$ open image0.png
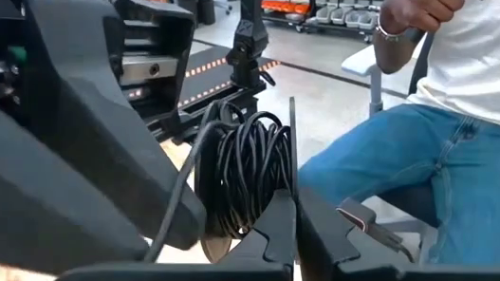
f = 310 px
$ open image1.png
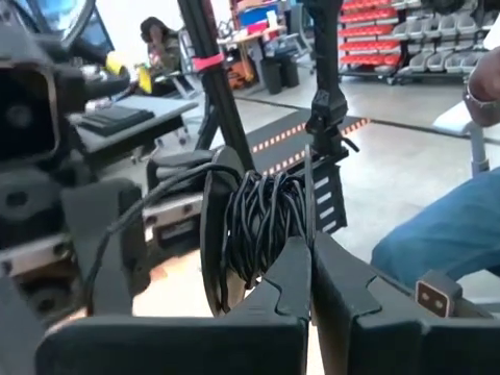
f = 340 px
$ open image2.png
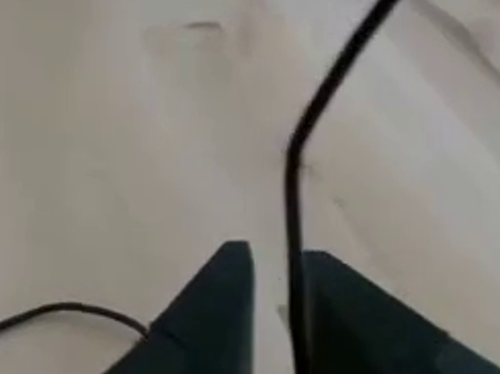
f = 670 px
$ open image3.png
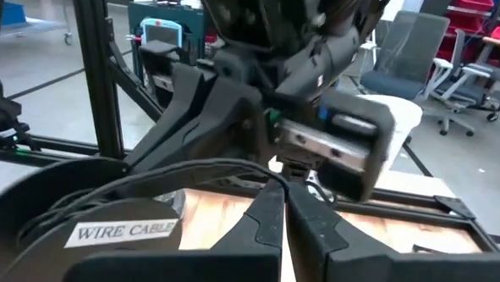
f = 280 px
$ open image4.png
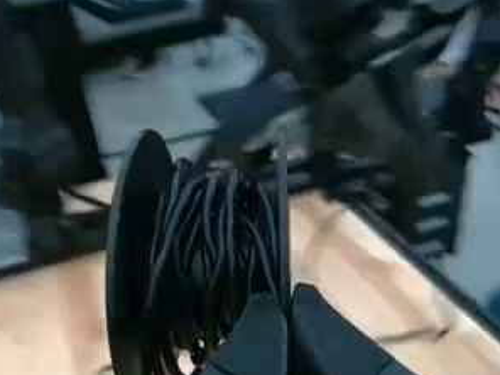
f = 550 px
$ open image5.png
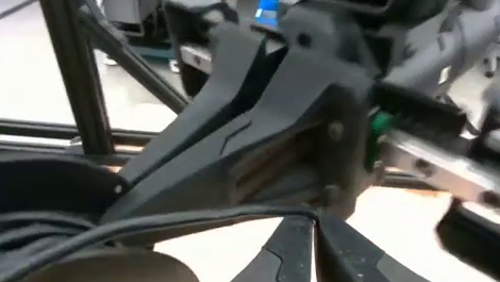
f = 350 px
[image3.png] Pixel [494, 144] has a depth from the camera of 280.4 centimeters.
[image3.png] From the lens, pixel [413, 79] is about 246.7 centimeters away.
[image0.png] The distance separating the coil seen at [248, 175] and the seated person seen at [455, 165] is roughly 80.2 centimeters.
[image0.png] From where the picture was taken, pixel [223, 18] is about 478.0 centimeters away.
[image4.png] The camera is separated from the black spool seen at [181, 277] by 12.6 centimeters.
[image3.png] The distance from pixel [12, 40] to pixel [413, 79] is 485.6 centimeters.
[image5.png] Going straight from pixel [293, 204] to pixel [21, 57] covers 279.2 centimeters.
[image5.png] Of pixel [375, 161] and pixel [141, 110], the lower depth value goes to pixel [375, 161].
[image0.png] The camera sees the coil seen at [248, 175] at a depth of 11.9 centimeters.
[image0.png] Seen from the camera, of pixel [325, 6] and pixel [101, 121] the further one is pixel [325, 6].
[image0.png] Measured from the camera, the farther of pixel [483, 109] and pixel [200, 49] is pixel [200, 49].
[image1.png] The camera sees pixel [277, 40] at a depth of 494.4 centimeters.
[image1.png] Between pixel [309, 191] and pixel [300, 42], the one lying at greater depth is pixel [300, 42].
